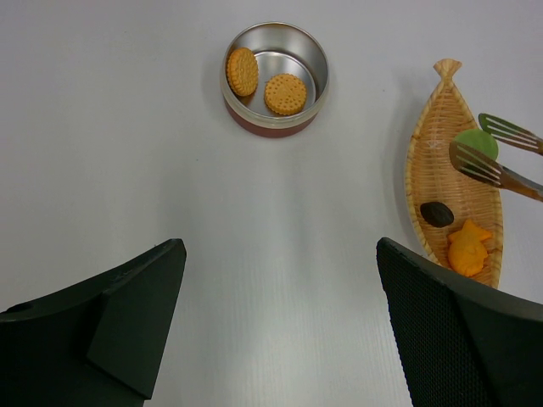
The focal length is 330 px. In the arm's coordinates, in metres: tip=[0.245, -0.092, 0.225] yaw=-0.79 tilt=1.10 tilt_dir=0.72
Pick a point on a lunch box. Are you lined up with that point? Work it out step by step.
Lunch box: pixel (271, 125)
Spot straight below the gripper: (258, 265)
Error right in the image ≈ 0.010 m
Error up in the image ≈ 0.141 m
Image right, in the arm's axes = (cos(yaw), sin(yaw)) = (cos(-0.79), sin(-0.79)) = (0.704, -0.710)
Image up, in the arm's axes = (-sin(yaw), cos(yaw)) = (0.710, 0.704)
Move = error right × image right + error up × image up = 0.010 × (0.704, -0.710) + 0.141 × (0.710, 0.704) = (0.107, 0.092) m
Target = tip + move = (0.245, -0.092) + (0.107, 0.092) = (0.352, 0.000) m
Length of the move = √(0.107² + 0.092²) = 0.141 m
Lined up (within 0.02 m)? 0.141 ≥ 0.02, so no
